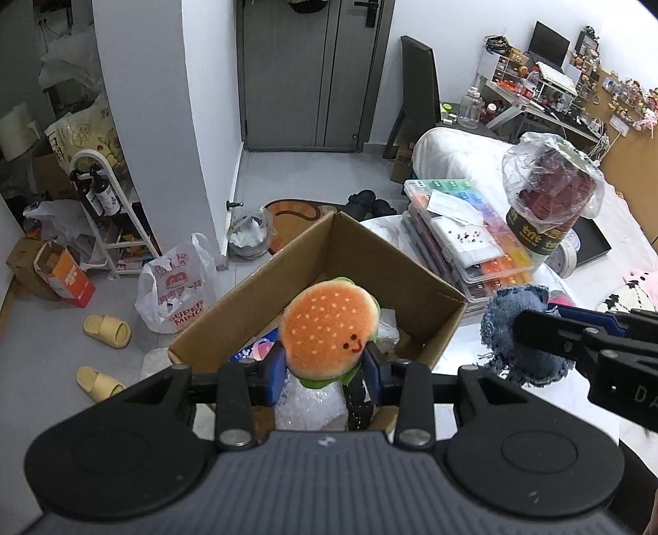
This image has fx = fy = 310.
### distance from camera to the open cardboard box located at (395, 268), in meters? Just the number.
0.286

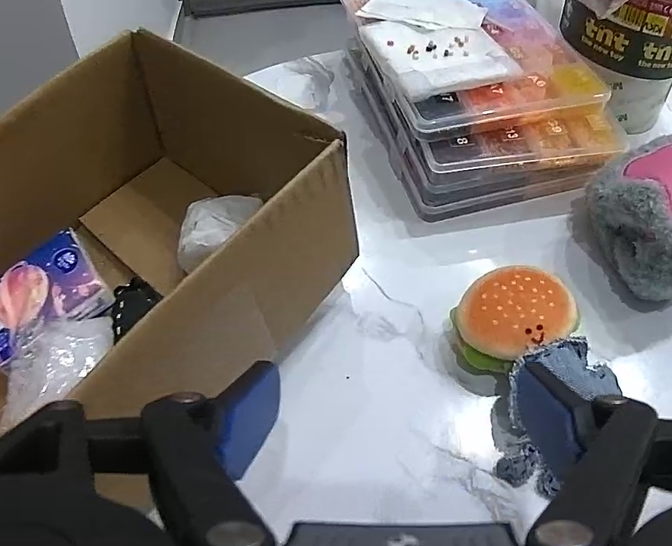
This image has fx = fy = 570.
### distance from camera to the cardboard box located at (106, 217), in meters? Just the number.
0.316

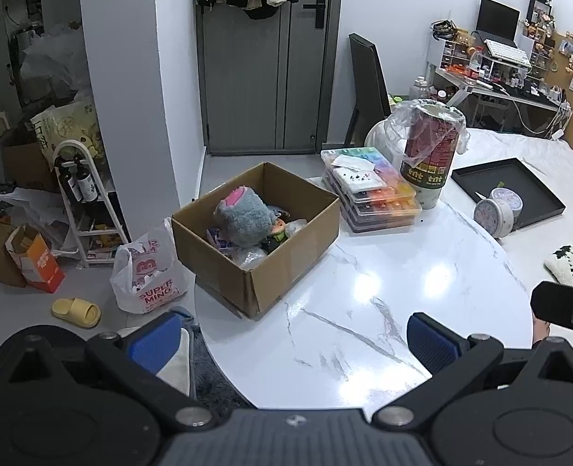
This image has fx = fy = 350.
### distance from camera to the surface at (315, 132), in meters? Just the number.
2.159

